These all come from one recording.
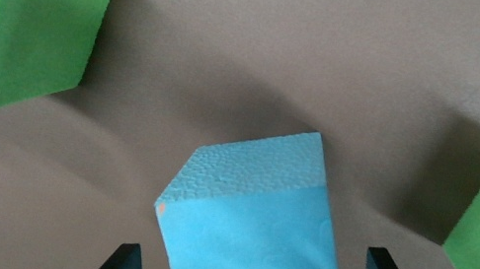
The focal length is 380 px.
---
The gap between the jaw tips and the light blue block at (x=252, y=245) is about four centimetres.
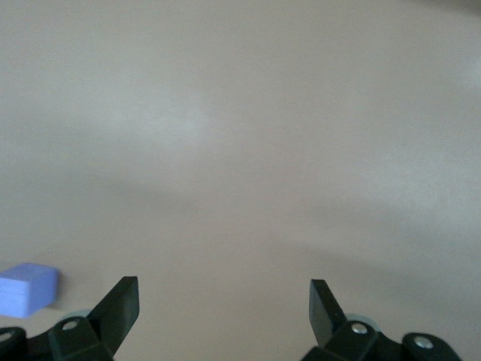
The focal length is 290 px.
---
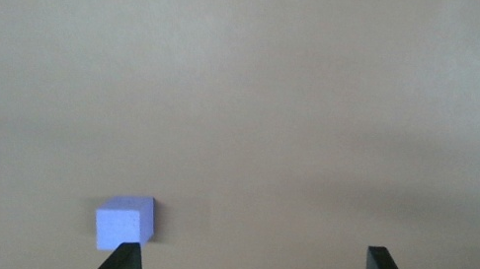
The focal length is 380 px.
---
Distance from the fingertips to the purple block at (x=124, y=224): forty-three centimetres.
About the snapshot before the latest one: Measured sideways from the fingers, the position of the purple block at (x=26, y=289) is thirty-two centimetres to the left.
